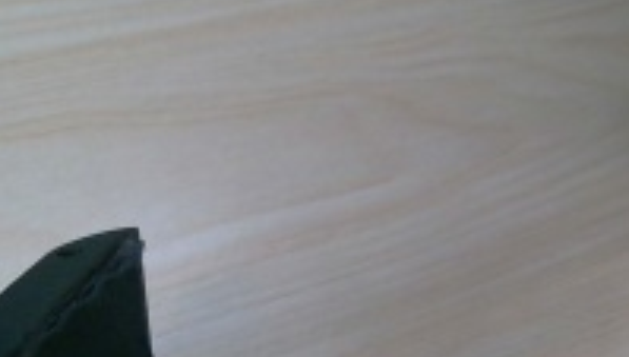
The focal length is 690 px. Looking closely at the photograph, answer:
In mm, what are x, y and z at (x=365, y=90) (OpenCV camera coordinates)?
(13, -22, 173)

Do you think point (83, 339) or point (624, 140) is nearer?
point (83, 339)

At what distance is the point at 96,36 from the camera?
7.05 inches

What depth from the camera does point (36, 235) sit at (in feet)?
0.478

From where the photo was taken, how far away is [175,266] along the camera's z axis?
14.3 cm

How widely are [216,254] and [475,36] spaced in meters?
0.094

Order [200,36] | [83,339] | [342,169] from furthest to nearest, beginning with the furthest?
1. [200,36]
2. [342,169]
3. [83,339]

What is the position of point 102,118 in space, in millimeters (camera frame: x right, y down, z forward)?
(-49, -14, 164)

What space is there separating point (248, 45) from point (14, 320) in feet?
0.398

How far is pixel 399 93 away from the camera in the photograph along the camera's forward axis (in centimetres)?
17.3

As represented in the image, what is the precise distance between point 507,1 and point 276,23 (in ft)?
0.216

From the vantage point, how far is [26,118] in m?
0.163

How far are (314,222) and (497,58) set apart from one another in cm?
7.1

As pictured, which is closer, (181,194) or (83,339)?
(83,339)

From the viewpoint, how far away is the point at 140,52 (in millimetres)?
177

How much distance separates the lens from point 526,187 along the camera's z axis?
6.23 inches

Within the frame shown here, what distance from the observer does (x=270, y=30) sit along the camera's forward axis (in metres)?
0.184

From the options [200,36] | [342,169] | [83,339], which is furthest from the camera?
[200,36]

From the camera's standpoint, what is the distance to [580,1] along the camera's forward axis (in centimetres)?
19.7

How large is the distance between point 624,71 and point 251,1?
0.334ft

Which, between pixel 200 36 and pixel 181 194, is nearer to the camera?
pixel 181 194

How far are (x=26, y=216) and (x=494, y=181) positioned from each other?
103 millimetres

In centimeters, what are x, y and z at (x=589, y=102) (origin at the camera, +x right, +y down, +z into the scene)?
(7.1, -1.9, 17.4)
